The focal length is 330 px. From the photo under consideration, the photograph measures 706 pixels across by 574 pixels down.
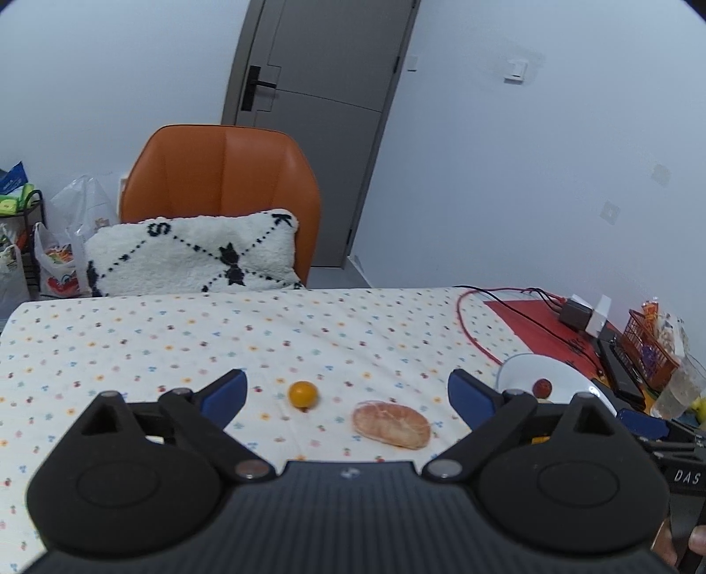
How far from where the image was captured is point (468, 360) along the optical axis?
0.398 meters

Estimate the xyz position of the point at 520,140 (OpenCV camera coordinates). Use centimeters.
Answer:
(59.3, -53.3, 93.4)

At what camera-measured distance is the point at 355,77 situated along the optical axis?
1.474m

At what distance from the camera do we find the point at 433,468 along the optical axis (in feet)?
0.199

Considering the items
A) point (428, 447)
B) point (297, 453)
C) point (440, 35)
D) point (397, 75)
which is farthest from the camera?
point (397, 75)

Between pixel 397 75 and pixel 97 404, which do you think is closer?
pixel 97 404

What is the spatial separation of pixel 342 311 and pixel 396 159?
142.1 cm

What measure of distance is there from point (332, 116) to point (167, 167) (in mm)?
1204

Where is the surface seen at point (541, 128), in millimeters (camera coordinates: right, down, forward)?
(638, -552, 848)

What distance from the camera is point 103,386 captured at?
22.6cm

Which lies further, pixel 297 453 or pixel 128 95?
pixel 128 95

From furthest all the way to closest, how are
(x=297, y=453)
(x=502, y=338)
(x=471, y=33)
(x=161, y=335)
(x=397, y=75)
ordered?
(x=397, y=75) > (x=471, y=33) > (x=502, y=338) > (x=161, y=335) > (x=297, y=453)

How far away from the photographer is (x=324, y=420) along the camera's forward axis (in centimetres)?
27.4

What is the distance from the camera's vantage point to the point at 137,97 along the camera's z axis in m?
1.107

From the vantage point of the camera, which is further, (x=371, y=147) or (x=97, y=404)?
(x=371, y=147)

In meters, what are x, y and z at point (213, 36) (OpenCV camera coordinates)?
(-0.643, -1.222, 1.090)

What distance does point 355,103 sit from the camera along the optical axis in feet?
5.147

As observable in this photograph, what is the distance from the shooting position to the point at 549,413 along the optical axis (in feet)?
0.263

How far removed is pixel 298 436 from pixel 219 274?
19.01 inches

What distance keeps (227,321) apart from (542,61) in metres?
1.240

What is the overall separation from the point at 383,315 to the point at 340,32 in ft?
5.321

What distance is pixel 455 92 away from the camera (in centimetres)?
118.7

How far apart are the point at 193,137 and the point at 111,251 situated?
13.11 inches
